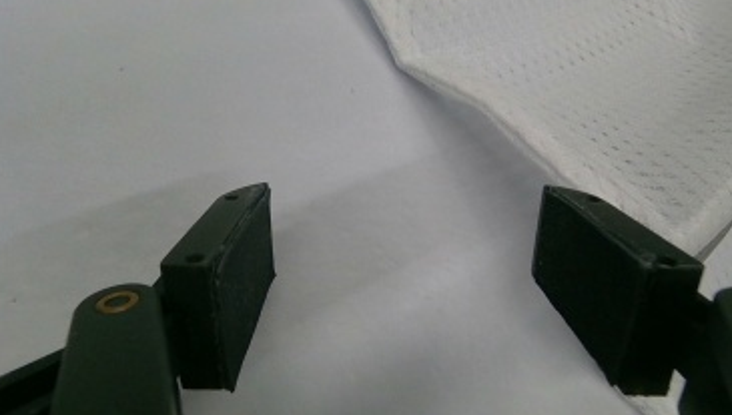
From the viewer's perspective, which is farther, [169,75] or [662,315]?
[169,75]

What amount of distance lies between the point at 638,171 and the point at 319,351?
138mm

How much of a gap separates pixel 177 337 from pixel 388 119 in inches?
3.94

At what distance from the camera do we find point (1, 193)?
107 mm

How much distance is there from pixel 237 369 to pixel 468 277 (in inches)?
3.25

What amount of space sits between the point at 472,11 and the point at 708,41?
13.8cm

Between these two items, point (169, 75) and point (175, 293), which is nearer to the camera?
point (175, 293)

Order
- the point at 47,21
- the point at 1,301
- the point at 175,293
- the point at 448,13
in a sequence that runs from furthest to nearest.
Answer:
the point at 448,13
the point at 47,21
the point at 1,301
the point at 175,293

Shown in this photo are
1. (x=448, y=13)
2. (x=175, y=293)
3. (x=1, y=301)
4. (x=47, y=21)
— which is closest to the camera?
(x=175, y=293)

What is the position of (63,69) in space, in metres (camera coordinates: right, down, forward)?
(-0.085, -0.039, 0.121)

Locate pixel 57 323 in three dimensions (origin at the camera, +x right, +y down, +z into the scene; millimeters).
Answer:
(-74, 28, 102)

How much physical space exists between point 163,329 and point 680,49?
0.250 metres

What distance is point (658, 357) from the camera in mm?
73

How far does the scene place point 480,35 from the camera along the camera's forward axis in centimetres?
17.0

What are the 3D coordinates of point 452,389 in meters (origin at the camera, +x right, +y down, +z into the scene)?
(0.025, 0.052, 0.124)

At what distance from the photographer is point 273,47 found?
14.3cm

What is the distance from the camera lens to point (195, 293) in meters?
0.067

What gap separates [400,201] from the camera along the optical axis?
13.8 cm

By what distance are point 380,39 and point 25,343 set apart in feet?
0.451

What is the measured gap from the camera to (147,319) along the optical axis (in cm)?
6.2

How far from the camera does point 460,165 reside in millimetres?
149

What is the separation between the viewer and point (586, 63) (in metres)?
0.184

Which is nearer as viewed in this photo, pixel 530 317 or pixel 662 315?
pixel 662 315
